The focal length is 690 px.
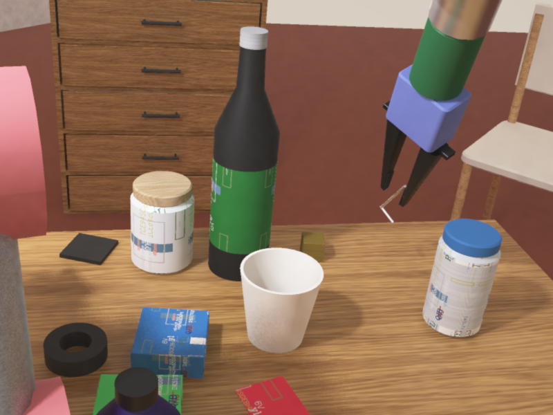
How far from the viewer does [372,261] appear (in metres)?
0.924

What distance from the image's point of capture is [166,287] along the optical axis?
32.79 inches

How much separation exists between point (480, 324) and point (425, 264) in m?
0.150

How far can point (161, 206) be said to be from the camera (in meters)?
0.807

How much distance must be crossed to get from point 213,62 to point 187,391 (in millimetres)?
1723

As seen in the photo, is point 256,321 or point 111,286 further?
point 111,286

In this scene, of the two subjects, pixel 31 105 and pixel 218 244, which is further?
pixel 218 244

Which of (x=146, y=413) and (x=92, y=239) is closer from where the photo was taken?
(x=146, y=413)

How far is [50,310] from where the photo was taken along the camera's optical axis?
0.775 meters

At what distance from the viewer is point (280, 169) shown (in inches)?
115.59

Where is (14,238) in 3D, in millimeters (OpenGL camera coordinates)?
(-158, -19, -419)

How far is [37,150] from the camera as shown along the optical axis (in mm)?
384

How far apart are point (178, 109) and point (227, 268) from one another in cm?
155.7

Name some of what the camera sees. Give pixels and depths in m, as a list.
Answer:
- jar (462,277): 0.751 m
- cup (276,310): 0.707 m
- box (171,342): 0.703 m
- tile (89,249): 0.881 m

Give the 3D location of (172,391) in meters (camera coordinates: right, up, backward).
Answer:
(-0.096, -0.170, -0.641)

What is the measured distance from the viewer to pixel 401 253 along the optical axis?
0.949 meters

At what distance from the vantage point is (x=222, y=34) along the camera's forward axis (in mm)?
2234

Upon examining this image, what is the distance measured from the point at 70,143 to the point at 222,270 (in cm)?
162.0
